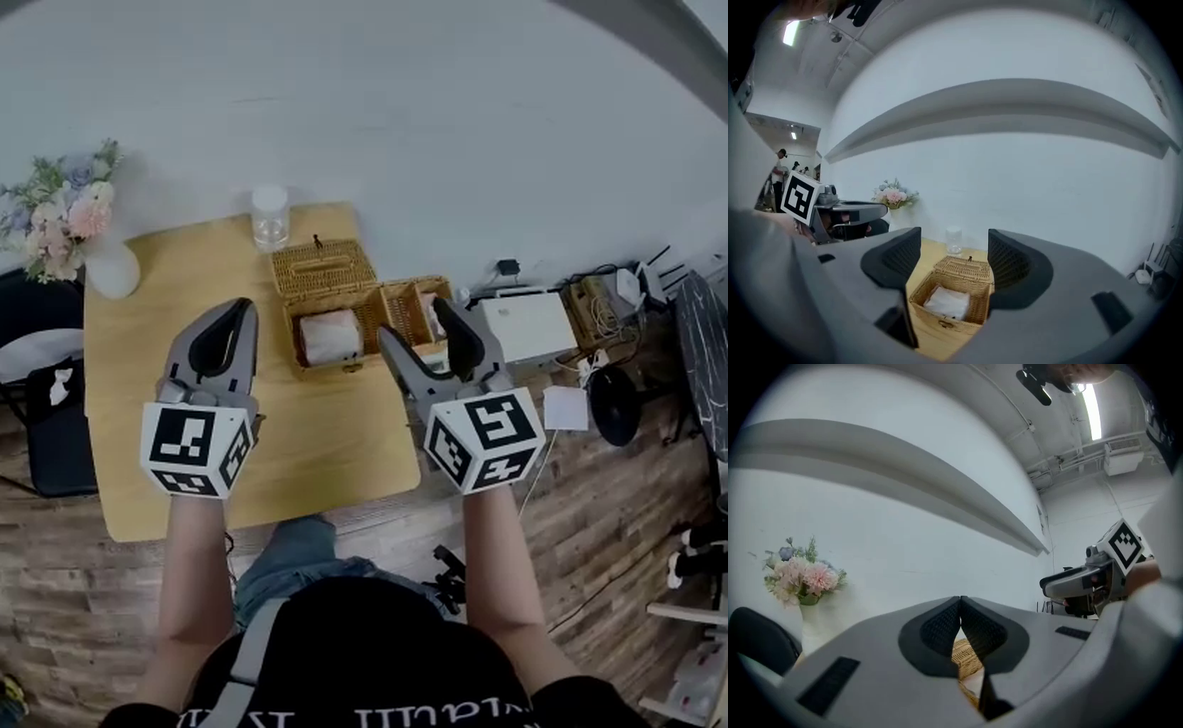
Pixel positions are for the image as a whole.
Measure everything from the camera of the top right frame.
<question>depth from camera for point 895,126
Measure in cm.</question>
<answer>About 69.3 cm.</answer>
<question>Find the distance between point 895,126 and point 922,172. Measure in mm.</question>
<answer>roughly 443 mm</answer>
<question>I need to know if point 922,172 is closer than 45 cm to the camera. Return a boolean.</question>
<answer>False</answer>
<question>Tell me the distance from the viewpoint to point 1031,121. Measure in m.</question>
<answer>Roughly 0.405 m.</answer>
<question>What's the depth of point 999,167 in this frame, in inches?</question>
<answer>Roughly 18.0 in from the viewpoint.</answer>
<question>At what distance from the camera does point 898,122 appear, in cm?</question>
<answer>64.7 cm from the camera.</answer>
